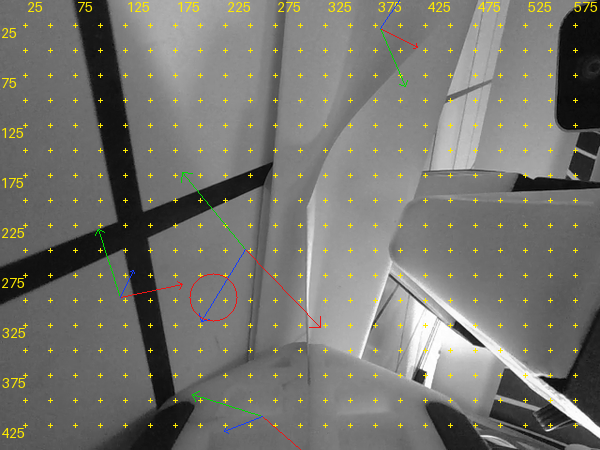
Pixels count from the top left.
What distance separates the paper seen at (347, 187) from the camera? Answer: 92 mm
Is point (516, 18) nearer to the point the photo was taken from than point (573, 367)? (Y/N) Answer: N
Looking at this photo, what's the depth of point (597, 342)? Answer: 66 mm
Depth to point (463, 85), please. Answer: 266 mm
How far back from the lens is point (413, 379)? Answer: 430 mm
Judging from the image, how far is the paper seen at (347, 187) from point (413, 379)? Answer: 405 mm
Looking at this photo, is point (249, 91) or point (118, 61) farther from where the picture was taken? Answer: point (249, 91)
